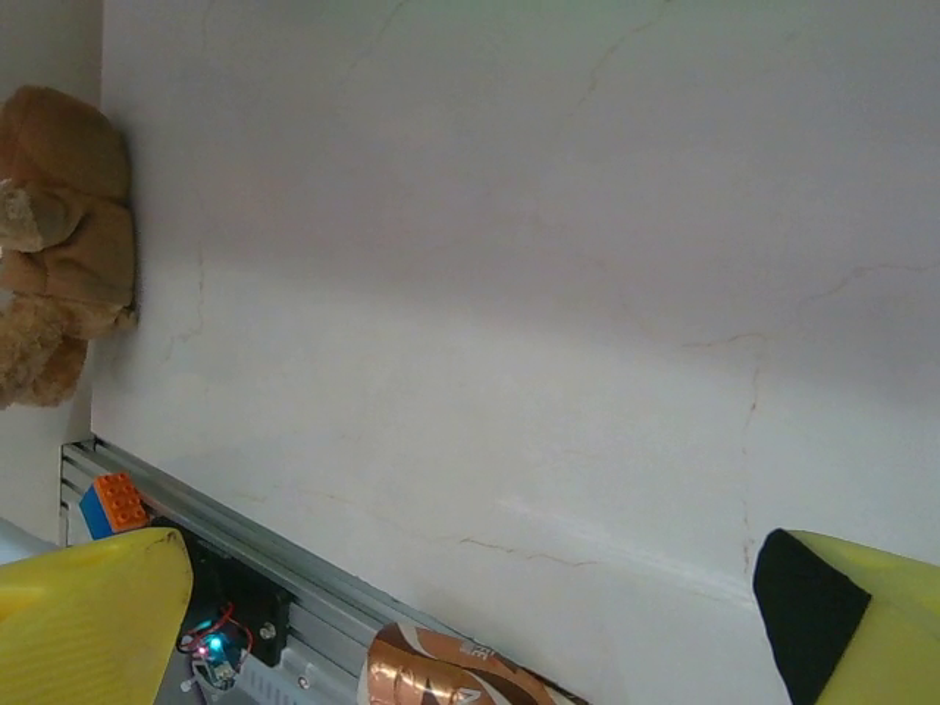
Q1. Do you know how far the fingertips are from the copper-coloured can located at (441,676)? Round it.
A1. 29 centimetres

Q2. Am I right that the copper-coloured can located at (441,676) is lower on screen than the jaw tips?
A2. yes

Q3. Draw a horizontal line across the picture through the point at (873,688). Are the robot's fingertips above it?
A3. yes

